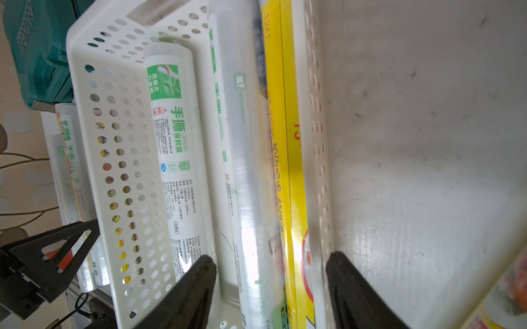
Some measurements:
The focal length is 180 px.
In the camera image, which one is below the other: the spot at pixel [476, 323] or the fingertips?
the spot at pixel [476, 323]
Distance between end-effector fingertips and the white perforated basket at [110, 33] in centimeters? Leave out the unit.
24.9
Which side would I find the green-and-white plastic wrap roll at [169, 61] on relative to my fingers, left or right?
left
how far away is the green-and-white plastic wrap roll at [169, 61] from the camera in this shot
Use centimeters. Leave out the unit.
18.3
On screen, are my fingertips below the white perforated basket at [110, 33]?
yes
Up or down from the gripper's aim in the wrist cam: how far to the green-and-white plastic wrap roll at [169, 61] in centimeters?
9.0 up
